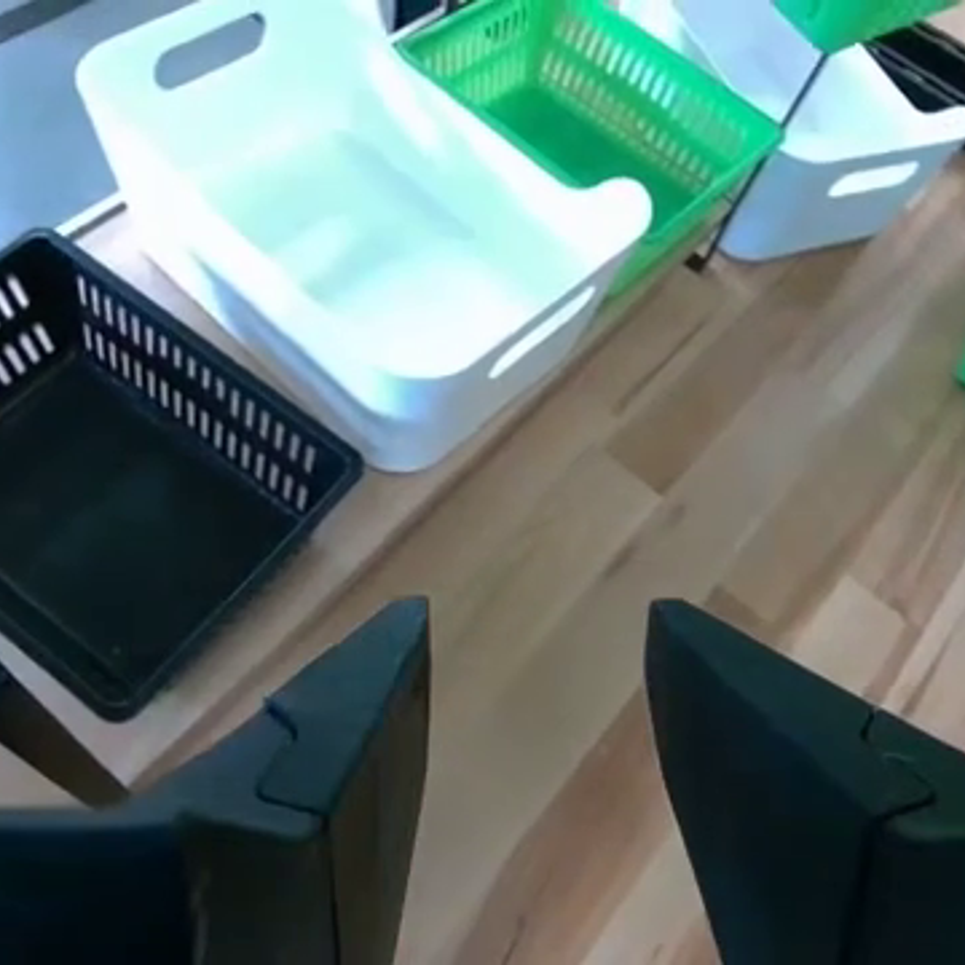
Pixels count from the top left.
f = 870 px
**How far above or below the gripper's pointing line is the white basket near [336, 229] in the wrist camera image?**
3.2 cm up.

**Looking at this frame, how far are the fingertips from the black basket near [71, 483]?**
28.6 cm.

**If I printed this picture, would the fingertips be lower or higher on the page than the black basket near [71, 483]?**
The fingertips are lower in the picture.

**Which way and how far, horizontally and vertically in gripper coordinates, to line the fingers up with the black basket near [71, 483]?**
It's 17.0 cm to the left and 5.8 cm down.

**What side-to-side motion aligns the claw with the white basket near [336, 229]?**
Should be 7.7 cm to the left.

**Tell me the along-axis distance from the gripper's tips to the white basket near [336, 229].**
33.1 cm.

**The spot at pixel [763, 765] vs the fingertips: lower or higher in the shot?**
The spot at pixel [763, 765] is lower in the shot.

